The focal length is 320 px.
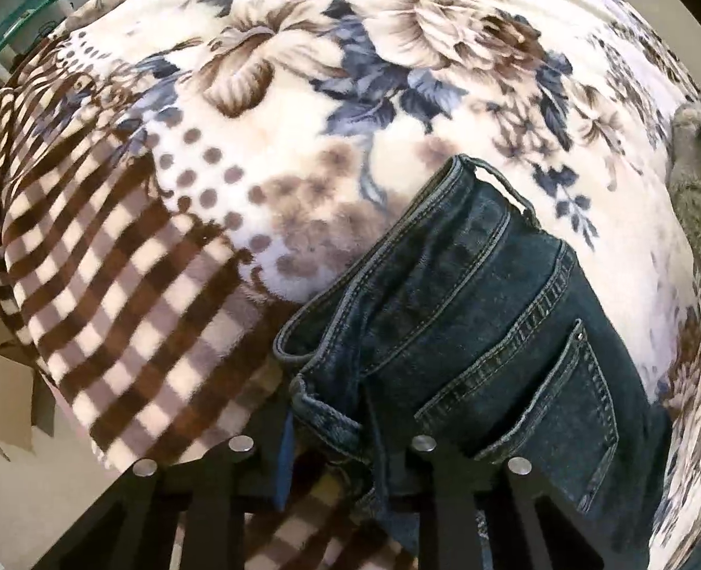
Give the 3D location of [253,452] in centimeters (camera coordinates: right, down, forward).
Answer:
(-2.3, 4.1, 6.7)

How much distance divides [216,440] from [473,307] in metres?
0.145

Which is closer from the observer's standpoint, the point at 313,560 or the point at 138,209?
the point at 313,560

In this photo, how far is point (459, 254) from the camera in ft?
0.435

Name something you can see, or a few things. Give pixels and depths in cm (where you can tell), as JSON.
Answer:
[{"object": "plush blanket", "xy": [378, 117], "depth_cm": 18.4}, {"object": "glass shelf", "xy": [26, 8]}]

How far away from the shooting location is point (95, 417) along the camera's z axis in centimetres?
12.2

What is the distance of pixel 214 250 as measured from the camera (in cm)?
16.0

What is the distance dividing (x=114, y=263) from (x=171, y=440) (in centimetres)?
10.9

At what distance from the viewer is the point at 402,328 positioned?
12.8 centimetres

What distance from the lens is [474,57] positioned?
20.5 centimetres

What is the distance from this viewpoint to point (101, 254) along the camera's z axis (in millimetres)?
150

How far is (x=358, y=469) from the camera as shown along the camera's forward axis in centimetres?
11.9

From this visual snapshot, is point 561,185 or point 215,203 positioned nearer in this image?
point 215,203

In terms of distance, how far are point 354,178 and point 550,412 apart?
16.4 cm

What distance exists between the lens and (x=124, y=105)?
169 millimetres

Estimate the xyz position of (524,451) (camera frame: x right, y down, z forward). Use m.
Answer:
(0.087, 0.079, 0.122)

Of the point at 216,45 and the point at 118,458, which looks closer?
the point at 118,458

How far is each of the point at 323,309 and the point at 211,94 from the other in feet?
0.550
